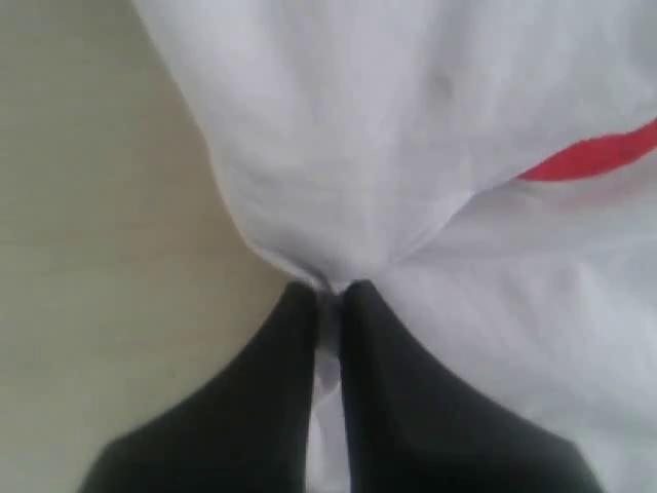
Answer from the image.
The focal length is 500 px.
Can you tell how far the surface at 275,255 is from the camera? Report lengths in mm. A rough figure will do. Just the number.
132
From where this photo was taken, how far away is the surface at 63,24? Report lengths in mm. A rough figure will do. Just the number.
95
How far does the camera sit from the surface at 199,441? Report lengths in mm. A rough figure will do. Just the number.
65
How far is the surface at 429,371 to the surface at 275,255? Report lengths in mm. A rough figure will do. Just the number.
57
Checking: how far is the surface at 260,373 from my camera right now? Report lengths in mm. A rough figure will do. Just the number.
87
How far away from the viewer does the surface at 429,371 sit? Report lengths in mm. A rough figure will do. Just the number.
87
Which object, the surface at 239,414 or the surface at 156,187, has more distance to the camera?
surface at 156,187
